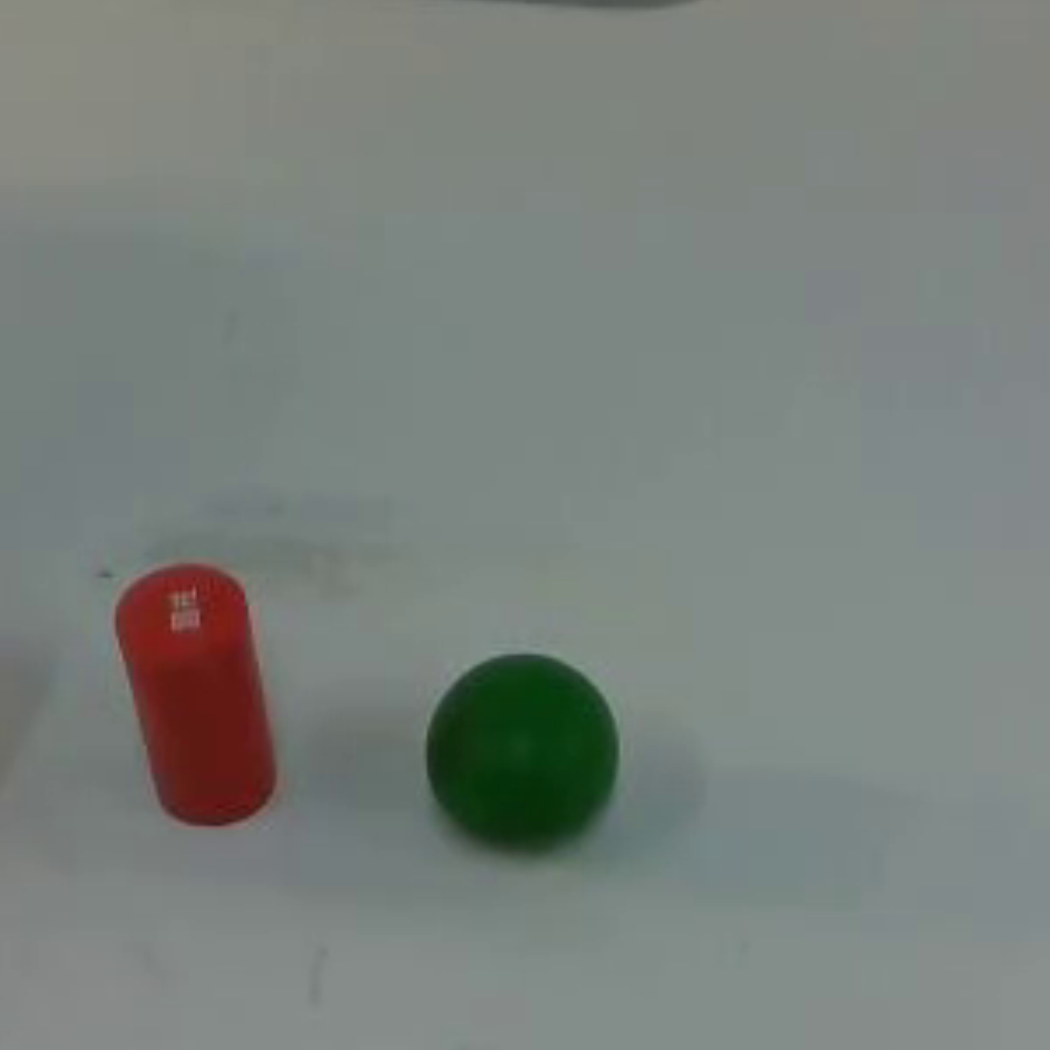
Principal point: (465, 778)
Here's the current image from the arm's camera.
Prompt: In millimeters, what is the displacement from the camera's optical center to the cylinder? Use the axes x right, y down, z forward.
Response: (-58, -18, 460)

Prompt: Give the position of the green ball in the camera frame (x right, y down, z forward), in millimeters.
Response: (12, -5, 461)

